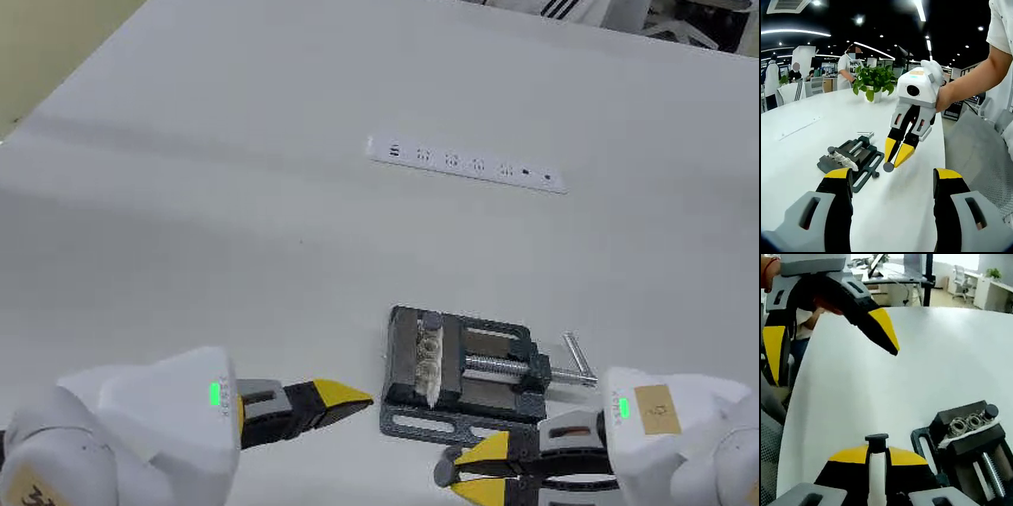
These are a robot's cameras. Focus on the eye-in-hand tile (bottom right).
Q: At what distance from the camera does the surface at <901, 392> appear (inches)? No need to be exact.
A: Approx. 11in
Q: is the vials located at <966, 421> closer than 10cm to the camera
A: No
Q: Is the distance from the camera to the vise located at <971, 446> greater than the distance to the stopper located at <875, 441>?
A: Yes
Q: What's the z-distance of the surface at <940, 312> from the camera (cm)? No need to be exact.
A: Approx. 56cm
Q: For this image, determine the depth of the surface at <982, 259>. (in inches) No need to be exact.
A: Approx. 131in
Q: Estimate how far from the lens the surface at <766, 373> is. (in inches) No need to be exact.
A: Approx. 30in
